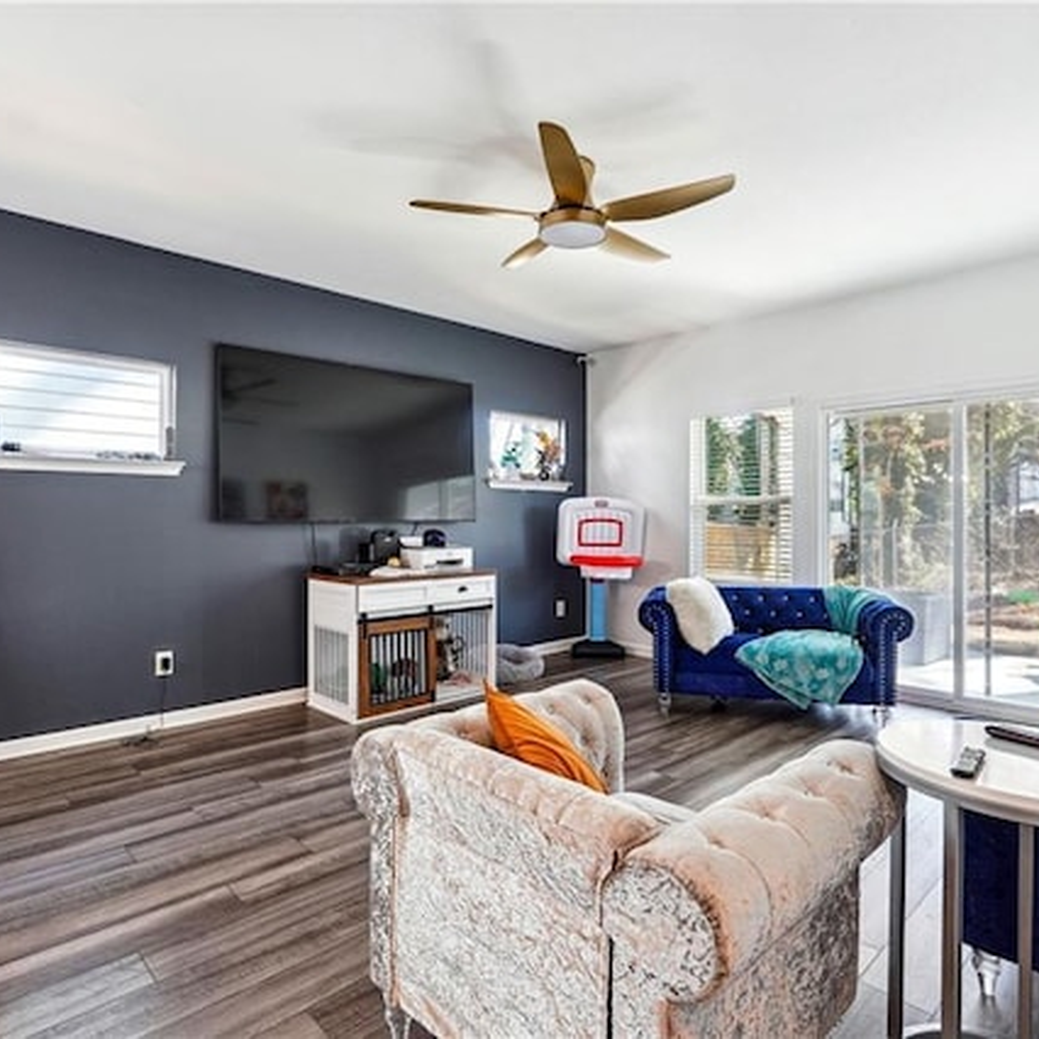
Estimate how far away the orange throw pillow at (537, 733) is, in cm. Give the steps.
Edge pixels: (485, 710), (607, 793)
Physical span ≈ 32.0 cm
Span in the image = √((607 − 485)² + (793 − 710)²) = 148 px
Focal length ≈ 690 px
Depth = focal length × physical span ÷ span in the image = 690 × 32.0 ÷ 148 = 149.2 cm
